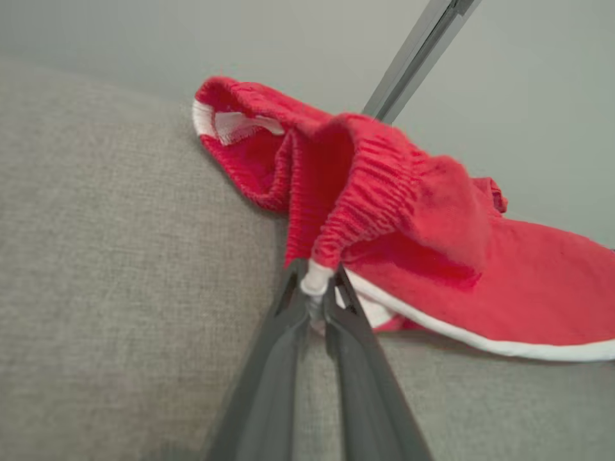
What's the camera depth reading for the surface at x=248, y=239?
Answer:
About 147 mm
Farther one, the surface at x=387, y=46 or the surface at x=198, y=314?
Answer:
The surface at x=387, y=46
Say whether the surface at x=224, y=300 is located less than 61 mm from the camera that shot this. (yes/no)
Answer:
No
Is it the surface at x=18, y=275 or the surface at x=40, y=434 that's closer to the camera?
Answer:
The surface at x=40, y=434
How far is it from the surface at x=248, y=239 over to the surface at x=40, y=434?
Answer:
About 94 mm
